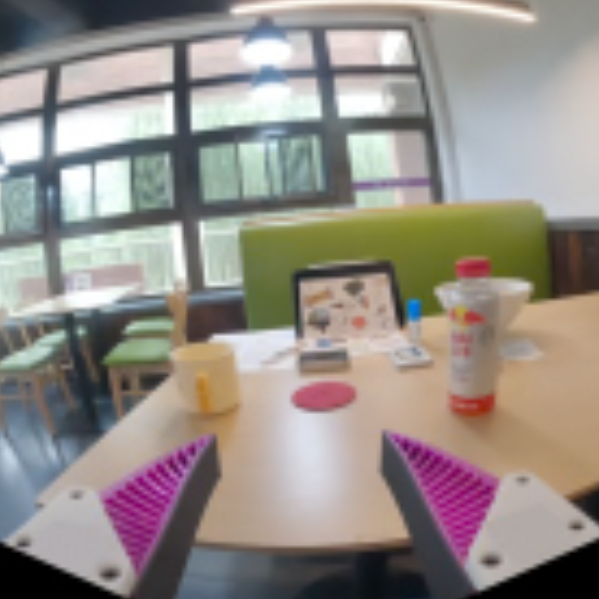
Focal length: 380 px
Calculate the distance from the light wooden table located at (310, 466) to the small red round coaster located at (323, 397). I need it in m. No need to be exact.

0.16 meters.

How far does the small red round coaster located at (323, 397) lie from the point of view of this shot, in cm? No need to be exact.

49 centimeters.

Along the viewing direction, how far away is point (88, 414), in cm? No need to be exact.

190 centimeters.

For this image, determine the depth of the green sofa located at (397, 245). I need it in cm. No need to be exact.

135 centimeters.

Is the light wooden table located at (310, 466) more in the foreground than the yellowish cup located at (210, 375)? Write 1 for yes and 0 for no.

1

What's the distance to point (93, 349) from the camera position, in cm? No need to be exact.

251 centimeters.

